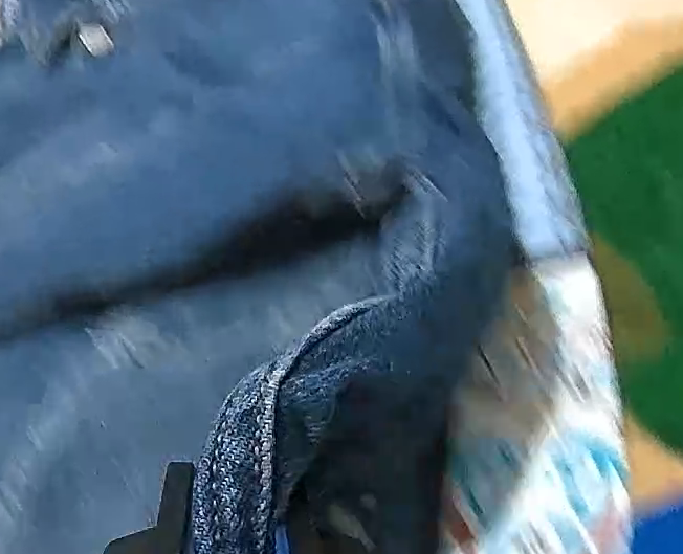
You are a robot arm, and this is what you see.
Could you tell me how far apart the surface at [516, 59] and the surface at [367, 225] really are? Give it in cm.
Approx. 10.7 centimetres
Could you tell me how far apart the surface at [619, 134] and the surface at [437, 415] really are? Give it in cm.
Approx. 13.8 centimetres
Could you tell me how far apart the surface at [280, 169] and the surface at [148, 551] really are? Give it in cm.
Approx. 17.6 centimetres
The surface at [619, 134] is how far from the camera? Give it in cm.
Approx. 22.0 centimetres
